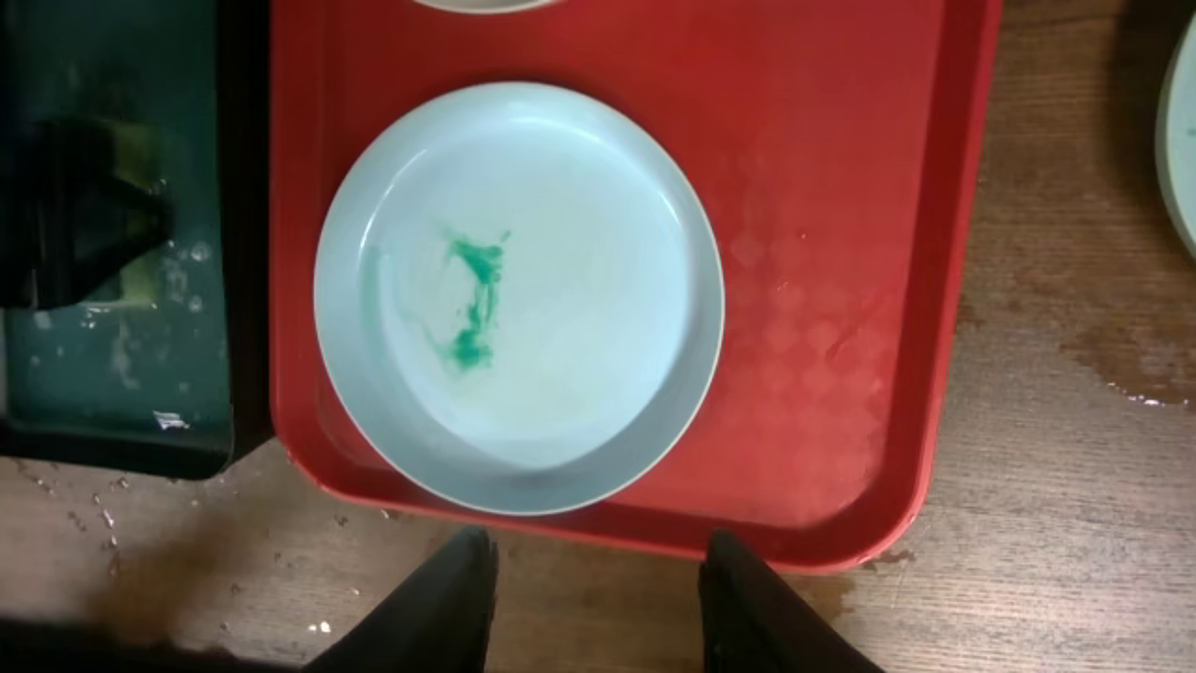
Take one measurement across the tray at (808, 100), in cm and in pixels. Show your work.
Real size ≈ 30.4 cm
Opposite edges: (271, 286), (959, 286)
Size in pixels = 959 - 271 = 688 px
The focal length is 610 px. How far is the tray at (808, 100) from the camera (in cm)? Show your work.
Distance = focal length * real size / size in pixels = 610 * 30.4 / 688 = 27.0 cm
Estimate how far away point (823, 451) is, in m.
0.264
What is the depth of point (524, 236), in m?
0.280
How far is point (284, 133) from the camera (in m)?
0.285
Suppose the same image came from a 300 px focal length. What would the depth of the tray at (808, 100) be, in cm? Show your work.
Distance = focal length * real size / size in pixels = 300 * 30.4 / 688 = 13.3 cm
